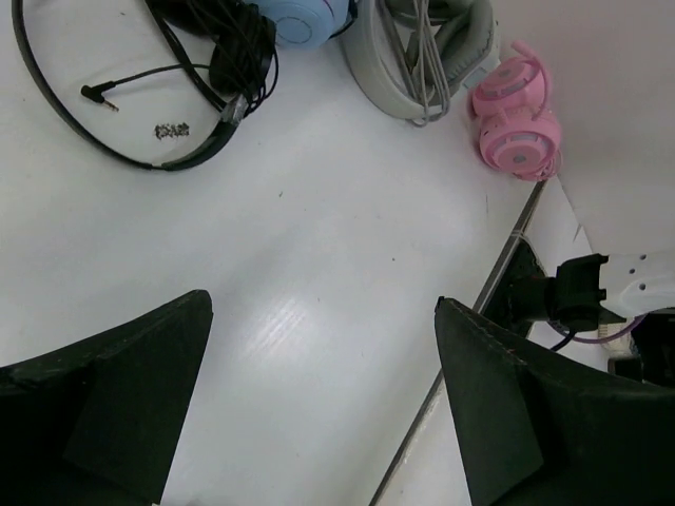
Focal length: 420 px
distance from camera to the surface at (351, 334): 42.1 centimetres
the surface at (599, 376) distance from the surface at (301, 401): 32.8 centimetres
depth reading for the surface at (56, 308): 26.6 centimetres
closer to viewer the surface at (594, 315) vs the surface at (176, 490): the surface at (176, 490)
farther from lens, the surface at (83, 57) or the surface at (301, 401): the surface at (301, 401)
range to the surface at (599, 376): 7.7 centimetres
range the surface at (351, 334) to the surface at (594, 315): 30.5 centimetres
